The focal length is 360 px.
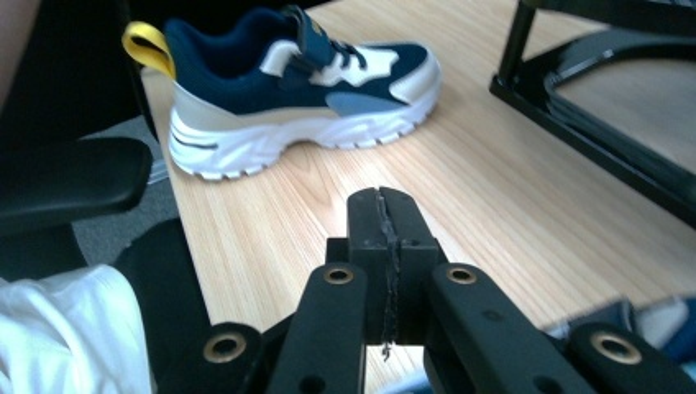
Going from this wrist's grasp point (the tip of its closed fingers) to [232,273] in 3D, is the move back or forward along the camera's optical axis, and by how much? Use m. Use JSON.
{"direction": "forward", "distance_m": 0.117}

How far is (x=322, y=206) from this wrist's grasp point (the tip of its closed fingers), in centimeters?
14.7

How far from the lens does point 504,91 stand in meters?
0.30

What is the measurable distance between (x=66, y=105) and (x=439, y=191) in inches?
44.49

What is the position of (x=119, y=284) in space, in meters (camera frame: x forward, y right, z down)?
(0.306, -0.197, 0.076)

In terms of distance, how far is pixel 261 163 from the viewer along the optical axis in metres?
0.28

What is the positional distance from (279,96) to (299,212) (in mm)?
82

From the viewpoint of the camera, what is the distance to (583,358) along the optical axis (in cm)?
5.4

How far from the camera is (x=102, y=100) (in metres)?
1.02

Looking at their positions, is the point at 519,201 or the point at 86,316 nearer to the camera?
the point at 519,201

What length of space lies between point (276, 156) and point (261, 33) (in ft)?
0.30

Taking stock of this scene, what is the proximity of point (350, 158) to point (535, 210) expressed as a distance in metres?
0.14

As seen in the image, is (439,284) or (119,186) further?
(119,186)

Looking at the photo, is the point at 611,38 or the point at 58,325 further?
the point at 611,38

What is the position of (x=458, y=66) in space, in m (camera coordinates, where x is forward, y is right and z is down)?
(0.348, 0.110, -0.129)

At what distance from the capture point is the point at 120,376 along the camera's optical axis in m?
0.25

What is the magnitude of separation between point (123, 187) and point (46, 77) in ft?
2.79

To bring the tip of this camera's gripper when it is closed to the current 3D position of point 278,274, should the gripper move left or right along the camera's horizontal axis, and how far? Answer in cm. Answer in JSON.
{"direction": "left", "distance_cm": 5.2}

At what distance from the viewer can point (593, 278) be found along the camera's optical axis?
205mm

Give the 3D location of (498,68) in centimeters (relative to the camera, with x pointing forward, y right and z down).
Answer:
(34.0, 14.6, -12.4)

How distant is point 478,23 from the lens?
0.40m

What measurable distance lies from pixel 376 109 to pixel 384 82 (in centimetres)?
2.0

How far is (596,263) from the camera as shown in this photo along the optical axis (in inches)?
8.29

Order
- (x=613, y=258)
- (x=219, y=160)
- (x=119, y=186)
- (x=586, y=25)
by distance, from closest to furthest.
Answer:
(x=613, y=258) < (x=219, y=160) < (x=119, y=186) < (x=586, y=25)

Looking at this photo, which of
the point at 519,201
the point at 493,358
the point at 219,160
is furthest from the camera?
the point at 219,160

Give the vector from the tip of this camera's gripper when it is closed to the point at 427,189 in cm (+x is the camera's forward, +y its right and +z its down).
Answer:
(14.5, 5.0, -1.4)

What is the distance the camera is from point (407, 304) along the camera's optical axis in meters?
0.08
